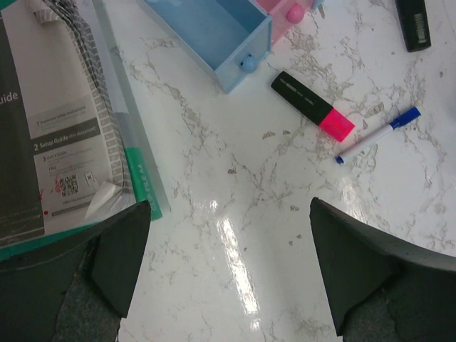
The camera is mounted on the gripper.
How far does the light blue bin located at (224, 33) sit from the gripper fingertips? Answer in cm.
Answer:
26.7 cm
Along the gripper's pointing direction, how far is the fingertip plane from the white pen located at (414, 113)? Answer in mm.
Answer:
167 mm
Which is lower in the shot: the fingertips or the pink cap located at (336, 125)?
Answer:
The fingertips
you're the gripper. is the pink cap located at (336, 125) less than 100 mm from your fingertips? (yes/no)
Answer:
No
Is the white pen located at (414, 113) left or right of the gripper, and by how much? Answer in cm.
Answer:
Right: 20.6 cm
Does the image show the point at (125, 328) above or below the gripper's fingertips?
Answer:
Below
